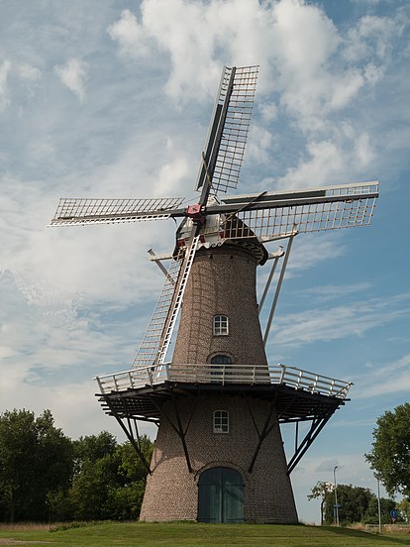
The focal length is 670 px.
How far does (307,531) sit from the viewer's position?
933 inches

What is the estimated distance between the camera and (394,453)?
48.6 m

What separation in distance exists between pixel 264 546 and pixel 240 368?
828 centimetres

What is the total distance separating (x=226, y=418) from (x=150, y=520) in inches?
194

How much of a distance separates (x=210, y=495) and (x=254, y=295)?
861cm

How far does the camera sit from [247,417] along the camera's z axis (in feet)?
86.6

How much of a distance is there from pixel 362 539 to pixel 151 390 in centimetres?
911

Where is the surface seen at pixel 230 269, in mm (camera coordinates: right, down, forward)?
(1079, -190, 28780)

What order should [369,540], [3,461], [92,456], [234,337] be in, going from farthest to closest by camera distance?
[92,456] > [3,461] > [234,337] > [369,540]

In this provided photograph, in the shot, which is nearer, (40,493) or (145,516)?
(145,516)

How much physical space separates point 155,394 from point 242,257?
7239mm

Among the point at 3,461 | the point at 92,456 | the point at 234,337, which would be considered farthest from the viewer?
the point at 92,456

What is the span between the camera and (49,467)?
47128mm

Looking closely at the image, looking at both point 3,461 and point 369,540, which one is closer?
point 369,540

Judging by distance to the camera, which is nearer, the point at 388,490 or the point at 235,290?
the point at 235,290

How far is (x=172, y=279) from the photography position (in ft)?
97.1

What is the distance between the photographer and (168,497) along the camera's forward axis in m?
25.8

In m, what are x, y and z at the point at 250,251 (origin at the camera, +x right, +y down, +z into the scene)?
(1.97, -0.97, 29.50)

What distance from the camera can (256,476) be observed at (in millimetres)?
25681

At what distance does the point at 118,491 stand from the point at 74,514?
10.8ft

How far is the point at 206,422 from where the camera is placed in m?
26.2

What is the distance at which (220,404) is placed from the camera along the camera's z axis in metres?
26.4

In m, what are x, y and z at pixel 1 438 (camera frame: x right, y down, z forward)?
(-13.76, 11.15, 45.55)
